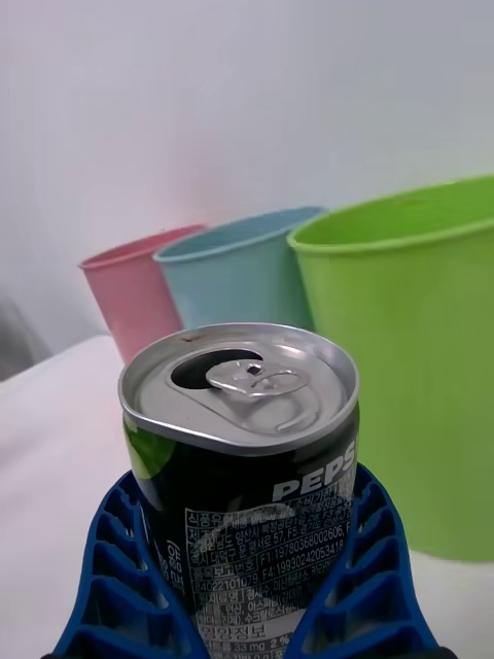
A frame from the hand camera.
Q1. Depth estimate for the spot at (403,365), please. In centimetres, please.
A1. 22.2 centimetres

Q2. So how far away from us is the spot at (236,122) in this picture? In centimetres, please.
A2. 44.0 centimetres

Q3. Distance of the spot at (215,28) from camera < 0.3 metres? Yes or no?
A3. no

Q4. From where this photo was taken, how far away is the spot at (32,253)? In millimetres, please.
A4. 1063 millimetres

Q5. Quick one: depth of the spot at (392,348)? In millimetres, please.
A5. 221 millimetres

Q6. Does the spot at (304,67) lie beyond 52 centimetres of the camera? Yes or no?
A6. no

